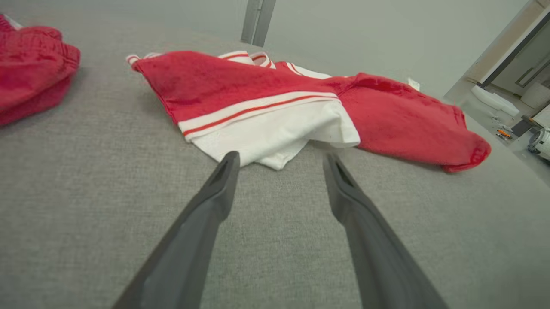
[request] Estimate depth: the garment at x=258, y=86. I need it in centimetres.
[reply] about 20.5 cm
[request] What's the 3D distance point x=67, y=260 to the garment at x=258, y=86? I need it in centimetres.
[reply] about 18.2 cm
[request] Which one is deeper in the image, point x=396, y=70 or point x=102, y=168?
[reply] point x=396, y=70
